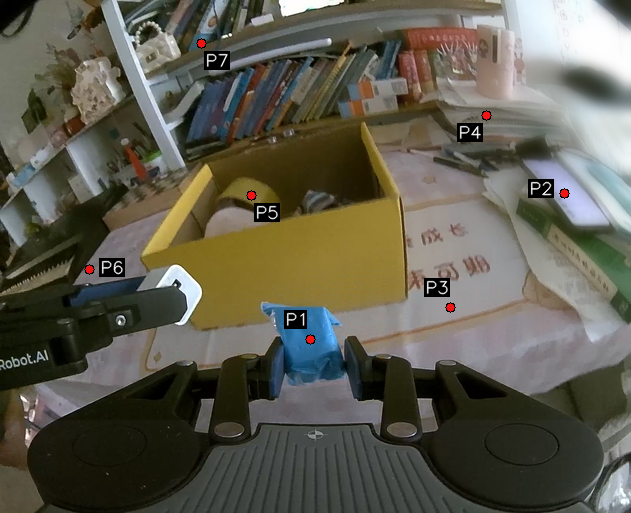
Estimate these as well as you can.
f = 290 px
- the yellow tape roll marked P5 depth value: 14 in
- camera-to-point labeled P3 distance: 10 in
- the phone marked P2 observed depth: 10 in
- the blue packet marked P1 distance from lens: 5 in
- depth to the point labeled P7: 21 in
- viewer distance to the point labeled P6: 21 in
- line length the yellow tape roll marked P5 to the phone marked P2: 16 in
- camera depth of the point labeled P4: 17 in
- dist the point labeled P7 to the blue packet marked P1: 31 in
